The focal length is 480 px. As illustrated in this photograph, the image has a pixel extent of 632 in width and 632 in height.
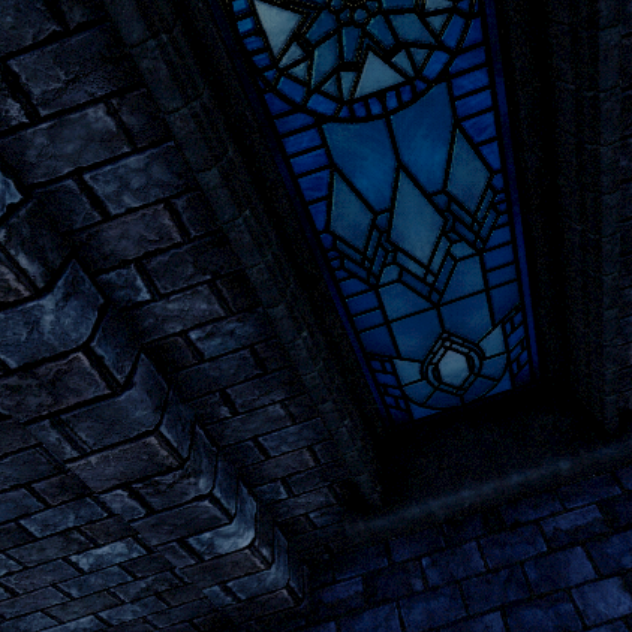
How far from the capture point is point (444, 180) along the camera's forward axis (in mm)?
1988

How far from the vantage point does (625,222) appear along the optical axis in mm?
1916

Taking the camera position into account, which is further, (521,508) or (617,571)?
(521,508)

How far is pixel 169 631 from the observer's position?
325 cm

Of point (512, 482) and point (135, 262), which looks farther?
point (512, 482)

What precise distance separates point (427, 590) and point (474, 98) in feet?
9.02

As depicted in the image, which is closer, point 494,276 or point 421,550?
point 494,276

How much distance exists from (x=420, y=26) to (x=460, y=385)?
1938 millimetres

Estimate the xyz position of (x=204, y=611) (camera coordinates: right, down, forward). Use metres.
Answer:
(-0.64, 1.72, 3.14)

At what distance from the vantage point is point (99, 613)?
3019mm

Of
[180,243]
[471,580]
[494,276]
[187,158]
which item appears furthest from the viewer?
[471,580]

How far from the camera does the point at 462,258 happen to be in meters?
2.25

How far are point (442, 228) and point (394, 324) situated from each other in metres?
0.58

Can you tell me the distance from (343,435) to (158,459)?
2.74ft

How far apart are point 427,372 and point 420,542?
1.22 m

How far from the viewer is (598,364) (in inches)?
91.2

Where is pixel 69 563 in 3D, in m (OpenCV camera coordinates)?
(-1.22, 1.22, 2.68)

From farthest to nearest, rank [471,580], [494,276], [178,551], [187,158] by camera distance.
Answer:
[471,580], [178,551], [494,276], [187,158]

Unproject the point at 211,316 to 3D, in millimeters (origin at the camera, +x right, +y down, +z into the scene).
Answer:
(-427, -11, 2048)

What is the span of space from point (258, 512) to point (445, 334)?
140cm

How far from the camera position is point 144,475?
2204 mm

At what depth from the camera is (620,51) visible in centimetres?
138

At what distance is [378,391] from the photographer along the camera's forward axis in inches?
109
